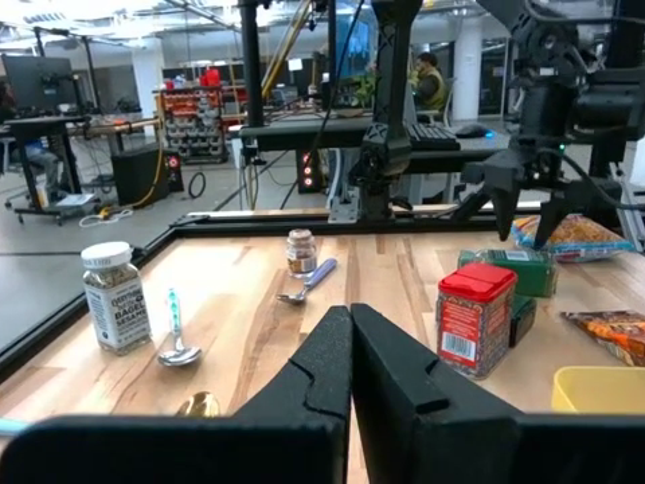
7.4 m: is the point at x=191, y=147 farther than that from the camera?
No.
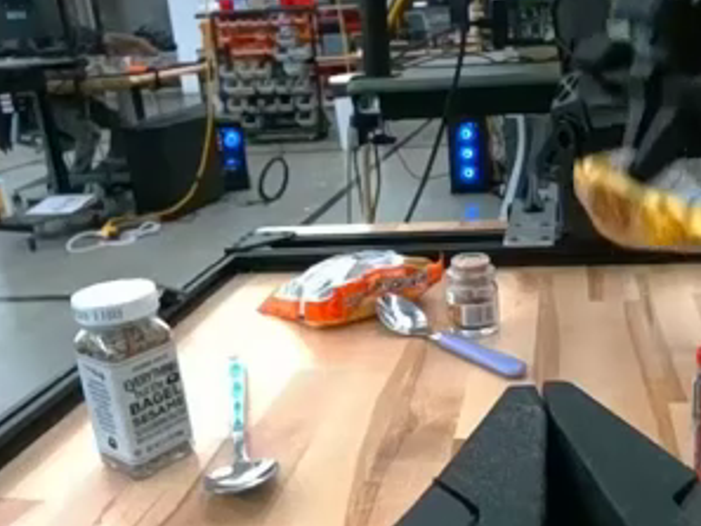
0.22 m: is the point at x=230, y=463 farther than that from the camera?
Yes.
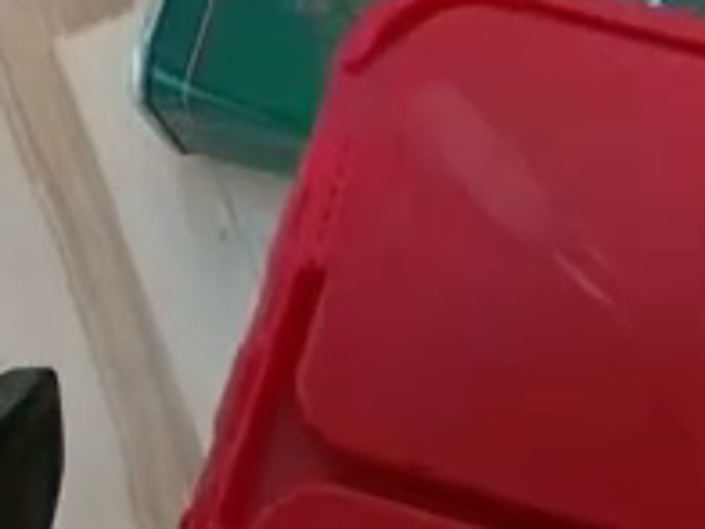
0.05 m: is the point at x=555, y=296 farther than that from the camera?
Yes.
